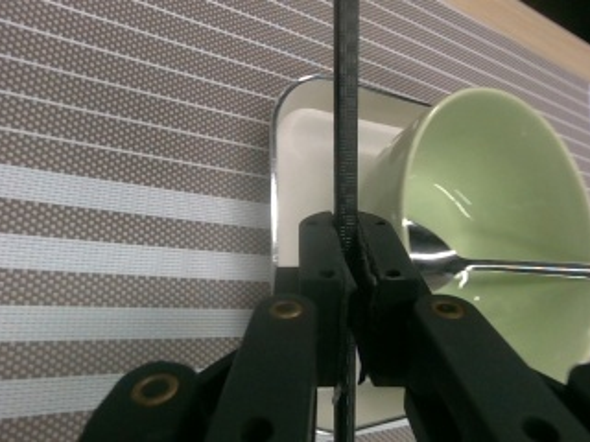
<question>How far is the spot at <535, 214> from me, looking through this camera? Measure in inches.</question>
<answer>about 7.6 inches</answer>
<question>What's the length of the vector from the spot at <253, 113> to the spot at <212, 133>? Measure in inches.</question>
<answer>about 0.9 inches</answer>
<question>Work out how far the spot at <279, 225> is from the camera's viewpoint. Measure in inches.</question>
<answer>about 6.9 inches</answer>
